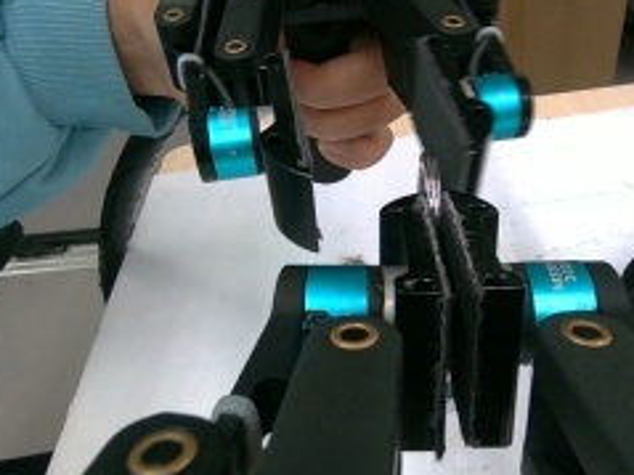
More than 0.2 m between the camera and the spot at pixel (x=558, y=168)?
Yes
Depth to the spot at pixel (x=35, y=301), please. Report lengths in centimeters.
153.1
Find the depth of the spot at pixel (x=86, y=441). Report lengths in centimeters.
32.1
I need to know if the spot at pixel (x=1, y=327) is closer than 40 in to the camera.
No
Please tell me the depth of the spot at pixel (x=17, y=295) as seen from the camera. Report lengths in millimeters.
1556
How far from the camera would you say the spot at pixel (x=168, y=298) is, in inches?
15.9
